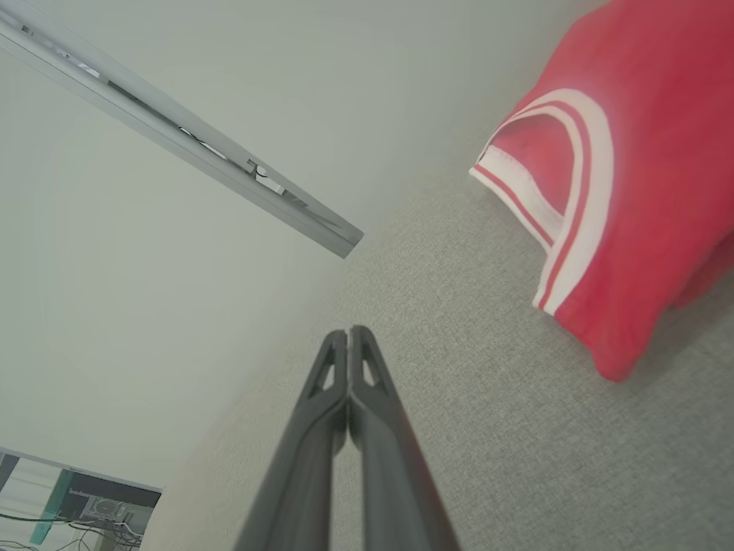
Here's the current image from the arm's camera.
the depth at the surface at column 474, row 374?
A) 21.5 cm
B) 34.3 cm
A) 21.5 cm
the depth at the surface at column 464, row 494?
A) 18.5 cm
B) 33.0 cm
A) 18.5 cm
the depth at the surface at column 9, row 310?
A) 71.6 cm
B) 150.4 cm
A) 71.6 cm
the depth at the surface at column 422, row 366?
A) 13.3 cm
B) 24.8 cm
B) 24.8 cm
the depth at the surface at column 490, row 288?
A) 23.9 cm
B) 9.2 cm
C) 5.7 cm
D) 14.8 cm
A) 23.9 cm
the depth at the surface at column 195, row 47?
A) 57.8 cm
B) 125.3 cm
A) 57.8 cm
